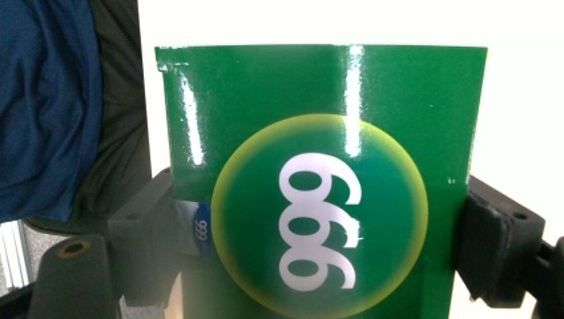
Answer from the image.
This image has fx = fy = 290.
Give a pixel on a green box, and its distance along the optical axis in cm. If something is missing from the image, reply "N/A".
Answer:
[319, 133], 6.9 cm
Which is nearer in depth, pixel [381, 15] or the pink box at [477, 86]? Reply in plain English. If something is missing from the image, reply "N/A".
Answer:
N/A
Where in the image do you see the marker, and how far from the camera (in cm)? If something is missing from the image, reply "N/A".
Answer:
N/A
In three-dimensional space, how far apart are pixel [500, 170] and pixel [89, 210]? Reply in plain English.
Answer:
My estimate is 51.6 cm.
